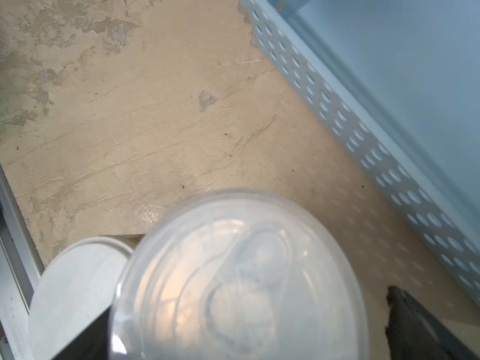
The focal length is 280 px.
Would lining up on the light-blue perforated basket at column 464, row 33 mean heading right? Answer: yes
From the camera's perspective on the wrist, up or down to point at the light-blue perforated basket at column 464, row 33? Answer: up
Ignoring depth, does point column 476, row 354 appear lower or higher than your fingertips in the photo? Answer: lower
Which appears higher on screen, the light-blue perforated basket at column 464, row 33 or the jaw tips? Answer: the light-blue perforated basket at column 464, row 33
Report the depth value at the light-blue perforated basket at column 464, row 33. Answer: about 9.3in
